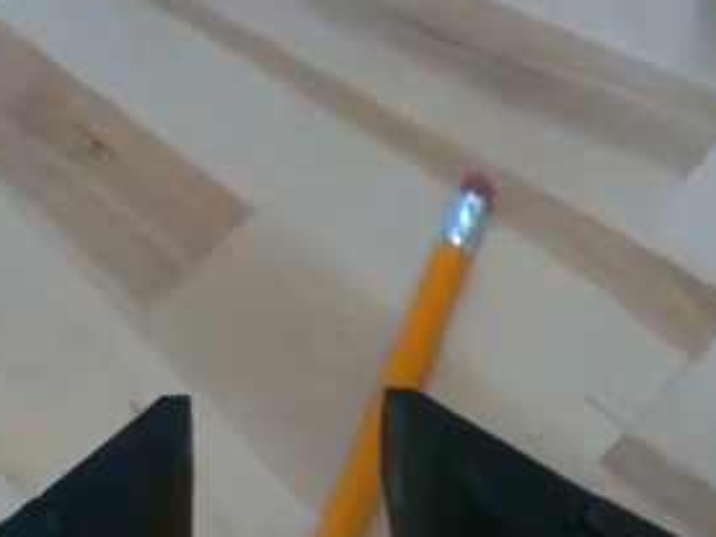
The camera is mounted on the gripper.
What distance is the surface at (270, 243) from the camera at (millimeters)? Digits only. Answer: 208
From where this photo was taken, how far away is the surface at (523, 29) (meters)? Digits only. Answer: 0.230
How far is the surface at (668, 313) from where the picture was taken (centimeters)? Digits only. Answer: 17.9
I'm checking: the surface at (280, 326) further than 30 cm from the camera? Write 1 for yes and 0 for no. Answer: 0
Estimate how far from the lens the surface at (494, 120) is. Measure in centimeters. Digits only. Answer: 21.6
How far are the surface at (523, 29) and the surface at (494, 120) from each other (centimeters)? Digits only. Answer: 3.1
